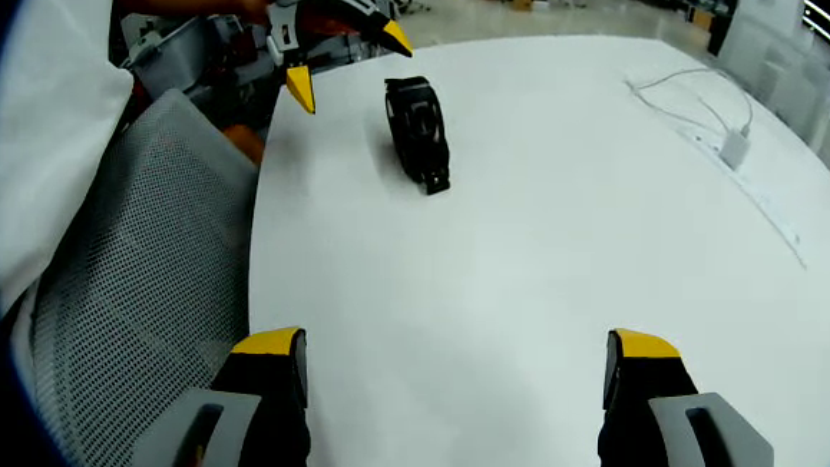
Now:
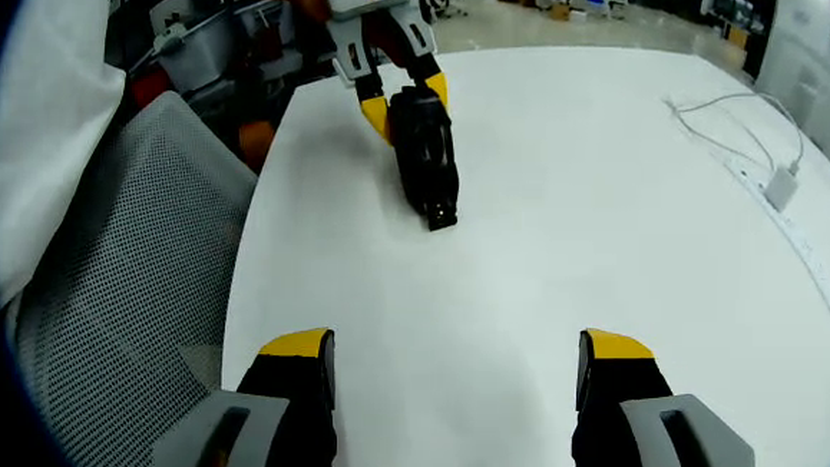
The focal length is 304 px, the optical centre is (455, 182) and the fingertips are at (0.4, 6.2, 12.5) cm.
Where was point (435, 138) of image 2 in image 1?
[429, 116]
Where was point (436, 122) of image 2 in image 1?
[429, 103]
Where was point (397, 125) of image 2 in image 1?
[396, 106]
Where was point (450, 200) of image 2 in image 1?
[443, 168]
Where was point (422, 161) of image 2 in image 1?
[419, 135]
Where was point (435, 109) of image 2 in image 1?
[427, 93]
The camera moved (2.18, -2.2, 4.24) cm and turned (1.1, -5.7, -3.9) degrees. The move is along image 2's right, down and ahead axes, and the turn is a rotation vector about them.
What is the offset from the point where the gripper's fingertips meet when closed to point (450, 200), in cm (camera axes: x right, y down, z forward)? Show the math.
In image 1: (443, 168)
Lens distortion: small
With the camera's turn undone = (443, 168) rotated by (-1.1, 5.7, 3.9) degrees = (474, 174)
Disparity in y = 174 - 200 = -26 px
Pixels from centre = 174 - 182 = -8 px
Depth = (focal length × move down - pixels from centre × move ahead) / disparity = (304 × (-2.2) - (-8) × 4.24) / (-26) = (-668.8 - (-33.92)) / (-26) = -634.88 / (-26) = 24.4 cm
Right of the camera = (x - centre x) × depth / focal length = (450 - 455) × 24.4 / 304 = -0.4 cm
Down from the camera = (y - centre y) × depth / focal length = (200 - 182) × 24.4 / 304 = 1.4 cm
Offset = (right, down, depth) - fingertips = (-0.4, 1.4, 24.4) - (0.4, 6.2, 12.5) = (-0.8, -4.8, 11.9) cm
Between the fingers? no
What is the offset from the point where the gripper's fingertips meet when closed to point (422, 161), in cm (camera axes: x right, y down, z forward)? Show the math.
In image 1: (419, 135)
Lens distortion: small
With the camera's turn undone = (419, 135) rotated by (-1.1, 5.7, 3.9) degrees = (452, 140)
Disparity in x = 452 - 422 = 30 px
Pixels from centre = 452 - 455 = -3 px
Depth = (focal length × move right - pixels from centre × move ahead) / disparity = (304 × 2.18 - (-3) × 4.24) / 30 = (662.72 - (-12.72)) / 30 = 675.44 / 30 = 22.5 cm
Right of the camera = (x - centre x) × depth / focal length = (422 - 455) × 22.5 / 304 = -2.4 cm
Down from the camera = (y - centre y) × depth / focal length = (161 - 182) × 22.5 / 304 = -1.6 cm
Offset = (right, down, depth) - fingertips = (-2.4, -1.6, 22.5) - (0.4, 6.2, 12.5) = (-2.8, -7.8, 10.0) cm
Between the fingers? no
